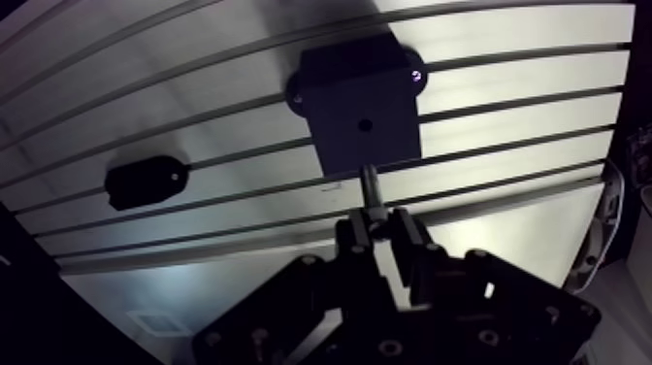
Query: Which of these two is further from the camera: the holder at column 146, row 182, the dark cube-shaped block at column 359, row 110?
Result: holder
Query: Of the spot at pixel column 70, row 258 and the spot at pixel column 310, row 62, which sits deeper in the scene?
Result: spot at pixel column 70, row 258
Query: At what distance from the camera does the spot at pixel column 322, row 109 appear? Answer in cm. Roughly is fine.
Result: 24
Query: What's the z-distance of the spot at pixel column 402, row 144 from the camera? Answer in cm. Roughly is fine.
Result: 26
Query: Compute the depth of the spot at pixel column 11, row 64 in camera coordinates. Answer in cm. Roughly is fine.
Result: 27
Query: Give me the depth of the spot at pixel column 162, row 243. Answer in cm. Roughly is fine.
Result: 45
Query: What's the depth of the spot at pixel column 53, row 220 in this frame? Answer in cm. Roughly is fine.
Result: 42
